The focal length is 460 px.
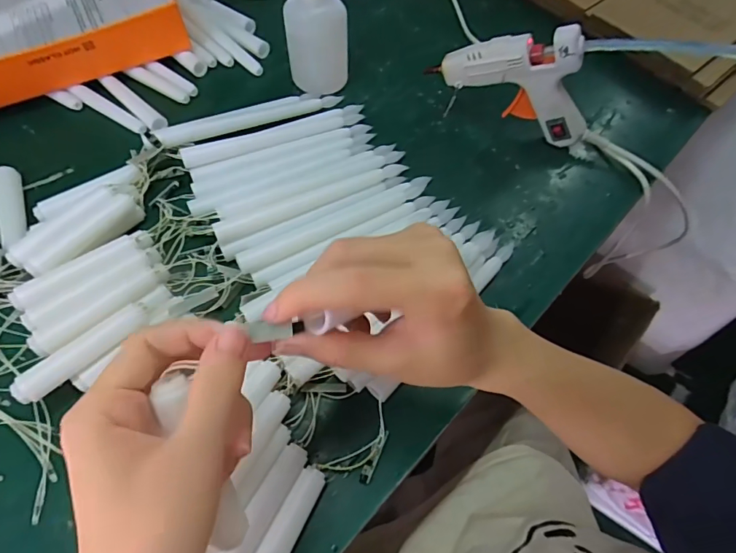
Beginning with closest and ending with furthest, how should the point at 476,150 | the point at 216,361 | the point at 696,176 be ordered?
the point at 216,361, the point at 476,150, the point at 696,176

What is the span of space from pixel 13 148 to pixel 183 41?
0.612 feet

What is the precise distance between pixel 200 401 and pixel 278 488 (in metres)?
0.147

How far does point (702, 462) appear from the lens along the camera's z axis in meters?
0.278

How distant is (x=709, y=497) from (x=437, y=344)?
8.48 inches

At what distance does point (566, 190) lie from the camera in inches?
16.22

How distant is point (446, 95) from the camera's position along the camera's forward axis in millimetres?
466

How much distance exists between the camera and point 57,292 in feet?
1.072

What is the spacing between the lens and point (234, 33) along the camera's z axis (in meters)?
0.477

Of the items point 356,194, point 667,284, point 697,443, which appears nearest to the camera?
point 697,443

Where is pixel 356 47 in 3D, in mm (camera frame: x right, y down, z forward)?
(-12, -252, 503)

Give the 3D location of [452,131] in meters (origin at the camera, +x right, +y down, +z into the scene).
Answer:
(0.082, -0.141, 0.444)

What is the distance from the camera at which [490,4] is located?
1.711ft

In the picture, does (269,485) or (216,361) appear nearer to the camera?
(216,361)

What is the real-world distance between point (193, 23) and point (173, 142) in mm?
161

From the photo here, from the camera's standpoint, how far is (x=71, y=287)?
12.96 inches

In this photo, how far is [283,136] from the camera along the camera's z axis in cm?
42.7

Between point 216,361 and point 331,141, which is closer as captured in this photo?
point 216,361

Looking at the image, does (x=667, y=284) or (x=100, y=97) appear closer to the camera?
(x=100, y=97)

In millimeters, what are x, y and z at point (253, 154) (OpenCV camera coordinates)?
(-104, -111, 415)

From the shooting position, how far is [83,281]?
1.090ft

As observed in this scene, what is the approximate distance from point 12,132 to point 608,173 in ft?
1.828

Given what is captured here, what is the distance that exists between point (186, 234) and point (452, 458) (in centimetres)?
42.9
